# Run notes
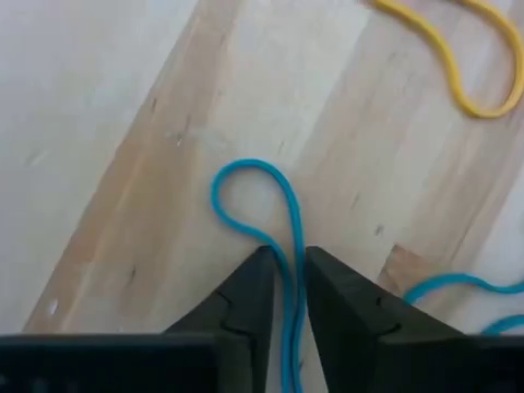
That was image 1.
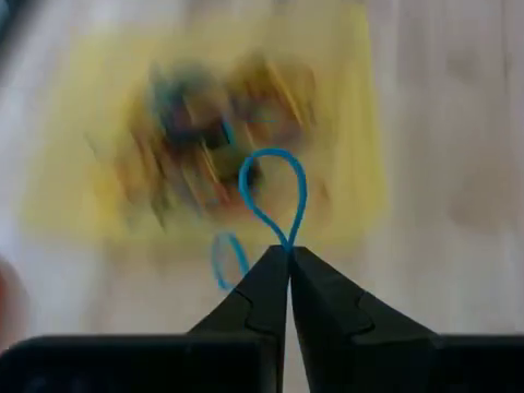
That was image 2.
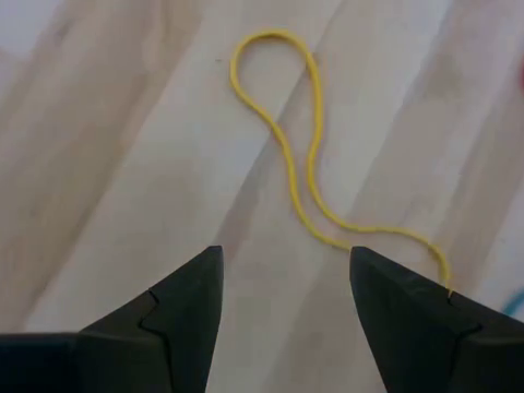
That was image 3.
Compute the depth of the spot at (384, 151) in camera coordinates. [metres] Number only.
0.155
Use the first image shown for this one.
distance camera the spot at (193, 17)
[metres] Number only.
0.101
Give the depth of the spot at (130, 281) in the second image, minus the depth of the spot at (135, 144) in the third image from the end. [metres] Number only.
0.172
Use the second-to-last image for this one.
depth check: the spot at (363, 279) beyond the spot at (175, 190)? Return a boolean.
False
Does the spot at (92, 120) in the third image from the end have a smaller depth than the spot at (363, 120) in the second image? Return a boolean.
True
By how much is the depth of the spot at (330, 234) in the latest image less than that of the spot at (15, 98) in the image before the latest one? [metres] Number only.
0.227
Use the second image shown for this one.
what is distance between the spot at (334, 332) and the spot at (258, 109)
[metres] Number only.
0.267
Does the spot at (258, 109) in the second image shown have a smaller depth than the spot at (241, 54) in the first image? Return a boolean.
False
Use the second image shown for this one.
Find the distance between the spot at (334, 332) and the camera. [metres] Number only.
0.064
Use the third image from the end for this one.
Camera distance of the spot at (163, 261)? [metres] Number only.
0.105
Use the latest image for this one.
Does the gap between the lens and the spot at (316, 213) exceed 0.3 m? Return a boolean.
False
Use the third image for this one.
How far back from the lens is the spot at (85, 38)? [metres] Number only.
0.123
